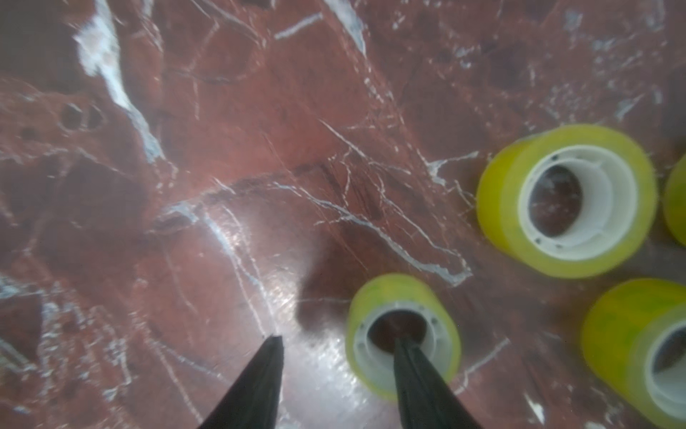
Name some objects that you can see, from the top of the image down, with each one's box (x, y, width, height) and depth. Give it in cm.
yellow tape roll: [477, 125, 180, 153]; 8.0 cm
yellow tape roll: [346, 273, 115, 127]; 9.5 cm

